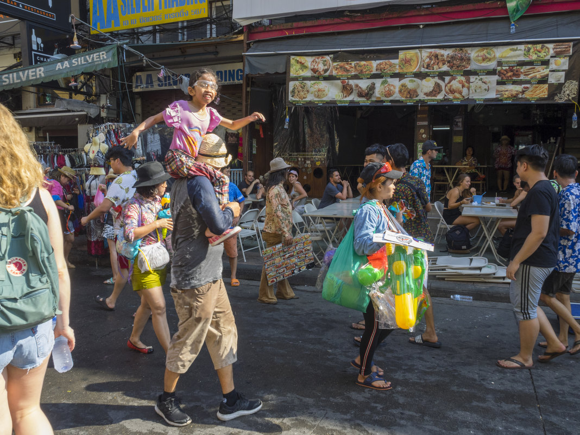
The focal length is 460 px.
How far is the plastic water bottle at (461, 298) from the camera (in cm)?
607.8
